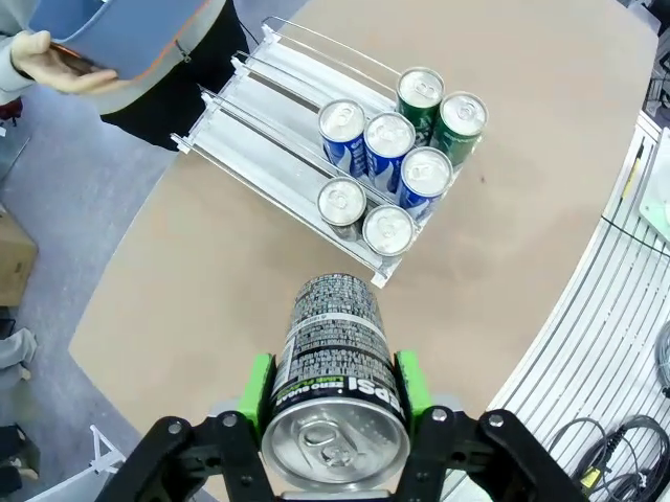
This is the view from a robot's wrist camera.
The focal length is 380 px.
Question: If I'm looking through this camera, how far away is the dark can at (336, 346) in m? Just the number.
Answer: 0.130

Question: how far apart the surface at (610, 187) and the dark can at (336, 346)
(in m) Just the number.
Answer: 0.558

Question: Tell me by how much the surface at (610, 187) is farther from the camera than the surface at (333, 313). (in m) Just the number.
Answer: 0.314

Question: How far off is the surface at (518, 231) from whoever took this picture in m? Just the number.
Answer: 0.480

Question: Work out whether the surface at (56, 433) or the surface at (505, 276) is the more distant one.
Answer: surface at (56, 433)

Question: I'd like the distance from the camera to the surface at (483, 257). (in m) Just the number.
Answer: 0.482

